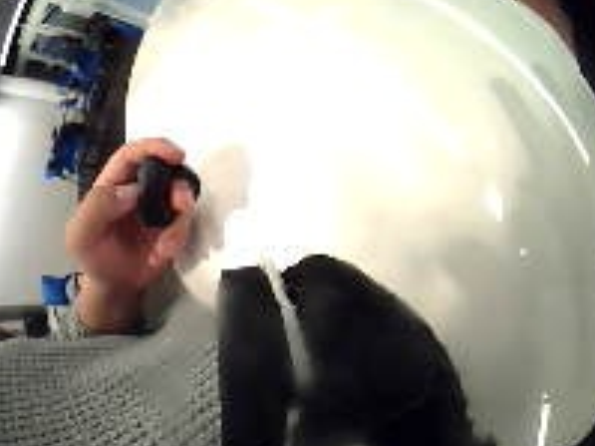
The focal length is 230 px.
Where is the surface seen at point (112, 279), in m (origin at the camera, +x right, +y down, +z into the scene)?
(-0.165, 0.048, 0.161)

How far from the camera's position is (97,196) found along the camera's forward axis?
0.13 metres

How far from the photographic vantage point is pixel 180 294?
194mm

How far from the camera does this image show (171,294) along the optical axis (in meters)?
0.20

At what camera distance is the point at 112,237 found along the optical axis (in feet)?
0.51

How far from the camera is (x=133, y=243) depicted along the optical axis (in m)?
0.17

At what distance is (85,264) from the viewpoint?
14.1 centimetres

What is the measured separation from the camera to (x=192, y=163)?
20.7cm

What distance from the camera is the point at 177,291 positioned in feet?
0.66

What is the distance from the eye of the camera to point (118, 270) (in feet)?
0.53
